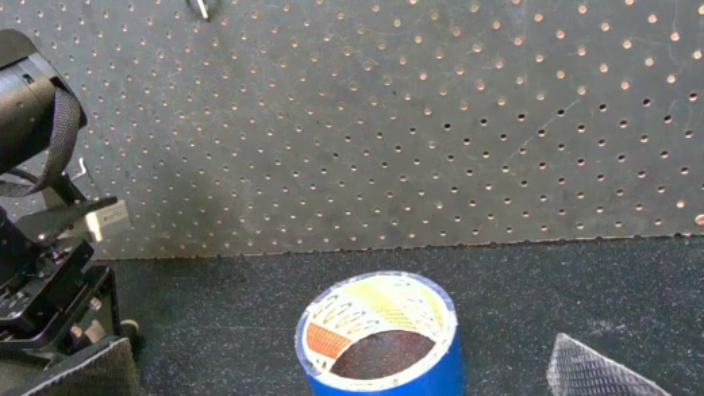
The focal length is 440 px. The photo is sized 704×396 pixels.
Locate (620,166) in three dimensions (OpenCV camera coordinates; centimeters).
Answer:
(18.9, -2.2, 31.4)

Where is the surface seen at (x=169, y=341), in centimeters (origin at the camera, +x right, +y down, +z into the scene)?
(-14.5, 11.4, 34.5)

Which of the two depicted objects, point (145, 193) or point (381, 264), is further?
point (145, 193)

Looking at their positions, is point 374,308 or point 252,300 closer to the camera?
point 374,308

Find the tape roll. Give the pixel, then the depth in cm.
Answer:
[379,356], 28.8 cm

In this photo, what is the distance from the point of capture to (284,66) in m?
0.340

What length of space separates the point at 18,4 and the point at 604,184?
49.4cm

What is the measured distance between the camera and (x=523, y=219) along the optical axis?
13.70 inches

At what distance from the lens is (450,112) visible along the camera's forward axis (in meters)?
0.326

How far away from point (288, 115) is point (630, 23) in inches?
9.47

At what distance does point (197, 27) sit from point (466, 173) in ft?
0.777

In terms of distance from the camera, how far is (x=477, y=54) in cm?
30.4

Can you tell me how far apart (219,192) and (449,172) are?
20.7 centimetres

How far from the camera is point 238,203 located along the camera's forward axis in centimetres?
40.6

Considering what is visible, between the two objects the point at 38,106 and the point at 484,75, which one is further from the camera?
the point at 484,75

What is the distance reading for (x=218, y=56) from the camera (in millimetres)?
349

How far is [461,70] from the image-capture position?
1.022 ft

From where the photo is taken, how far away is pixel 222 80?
1.171 ft
